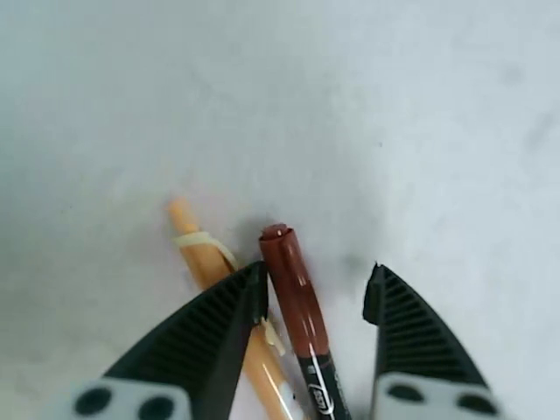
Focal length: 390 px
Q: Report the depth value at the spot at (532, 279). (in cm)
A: 15.4 cm
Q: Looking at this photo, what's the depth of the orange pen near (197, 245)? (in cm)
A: 13.5 cm
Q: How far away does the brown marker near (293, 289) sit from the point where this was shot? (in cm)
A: 13.0 cm
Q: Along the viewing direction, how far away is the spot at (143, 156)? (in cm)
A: 13.3 cm
